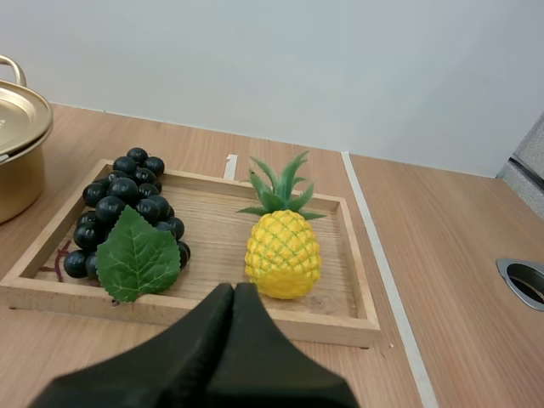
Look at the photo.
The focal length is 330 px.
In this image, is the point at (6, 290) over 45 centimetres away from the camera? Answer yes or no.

No.

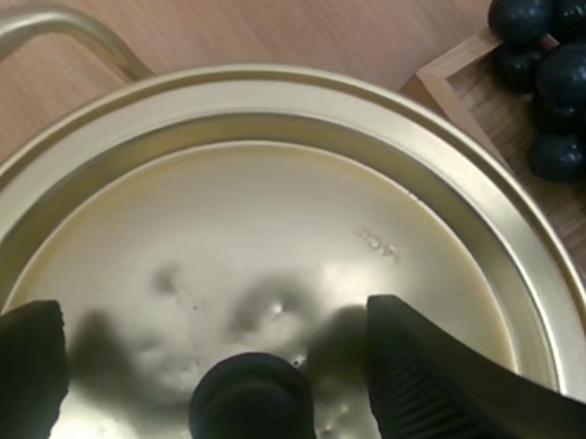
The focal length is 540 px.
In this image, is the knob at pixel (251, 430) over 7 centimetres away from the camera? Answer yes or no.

Yes.

